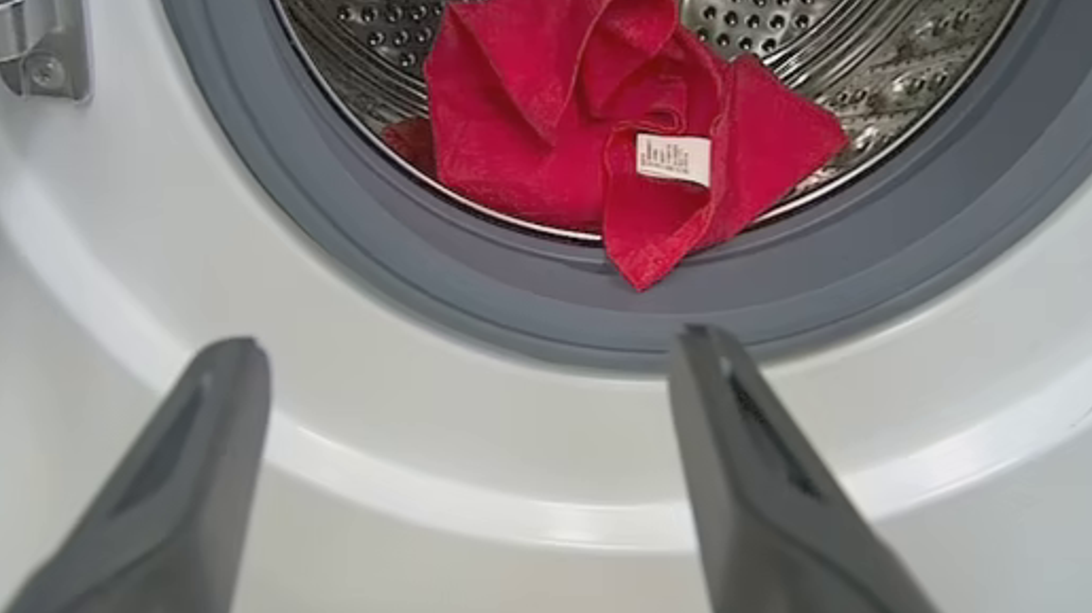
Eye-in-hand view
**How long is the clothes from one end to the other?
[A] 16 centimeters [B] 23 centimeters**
A

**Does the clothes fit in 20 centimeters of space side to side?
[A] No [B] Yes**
B

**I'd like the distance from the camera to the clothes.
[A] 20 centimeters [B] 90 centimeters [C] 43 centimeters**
C

